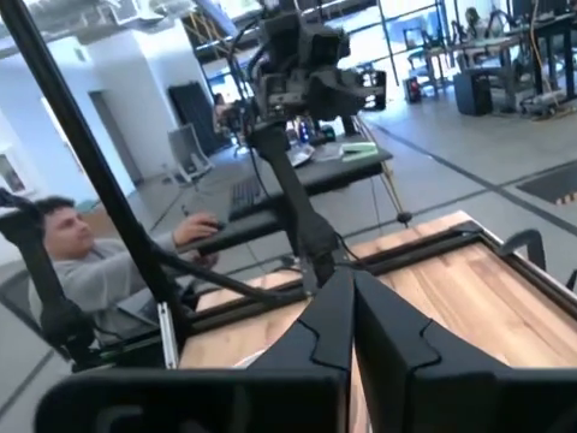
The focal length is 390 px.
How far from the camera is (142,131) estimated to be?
483.5 cm

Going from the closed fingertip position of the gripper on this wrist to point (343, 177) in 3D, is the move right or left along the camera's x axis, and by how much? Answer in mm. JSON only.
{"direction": "right", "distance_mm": 160}

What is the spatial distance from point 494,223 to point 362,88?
257.6 cm

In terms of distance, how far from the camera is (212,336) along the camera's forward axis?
88.4 cm

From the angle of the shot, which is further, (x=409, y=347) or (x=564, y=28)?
(x=564, y=28)

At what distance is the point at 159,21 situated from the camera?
453.3 cm

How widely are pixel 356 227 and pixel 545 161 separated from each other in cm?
179.5

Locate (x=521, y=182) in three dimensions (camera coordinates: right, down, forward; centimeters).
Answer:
(191.7, -28.3, 306.4)

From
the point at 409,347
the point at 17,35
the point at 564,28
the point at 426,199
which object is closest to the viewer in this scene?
the point at 409,347

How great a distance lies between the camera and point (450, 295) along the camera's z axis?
0.741 meters

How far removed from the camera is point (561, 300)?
2.043ft

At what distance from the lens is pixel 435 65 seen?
17.662ft

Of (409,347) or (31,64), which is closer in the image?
(409,347)

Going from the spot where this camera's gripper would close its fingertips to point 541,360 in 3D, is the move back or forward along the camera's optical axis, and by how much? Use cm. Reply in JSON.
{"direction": "forward", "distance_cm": 43.5}

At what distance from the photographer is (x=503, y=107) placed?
4.832m

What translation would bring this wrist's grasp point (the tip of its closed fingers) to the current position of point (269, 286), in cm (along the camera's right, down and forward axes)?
(-6.3, 15.4, 86.4)

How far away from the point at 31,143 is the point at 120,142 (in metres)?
0.942

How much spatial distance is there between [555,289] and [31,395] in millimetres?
2554

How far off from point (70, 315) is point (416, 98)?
5.702 m

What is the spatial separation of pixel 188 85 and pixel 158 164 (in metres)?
1.021

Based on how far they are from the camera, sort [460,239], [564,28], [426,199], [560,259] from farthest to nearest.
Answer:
[564,28], [426,199], [560,259], [460,239]

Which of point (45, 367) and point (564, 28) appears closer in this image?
point (45, 367)

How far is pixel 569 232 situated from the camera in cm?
230.3

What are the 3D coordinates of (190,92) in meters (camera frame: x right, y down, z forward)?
(-1.157, -1.485, 4.780)

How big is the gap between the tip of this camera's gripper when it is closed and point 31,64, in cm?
74.1

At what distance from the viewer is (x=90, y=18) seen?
4.064m

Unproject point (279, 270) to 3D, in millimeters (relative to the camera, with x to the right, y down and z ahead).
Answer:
(-21, 141, 1037)
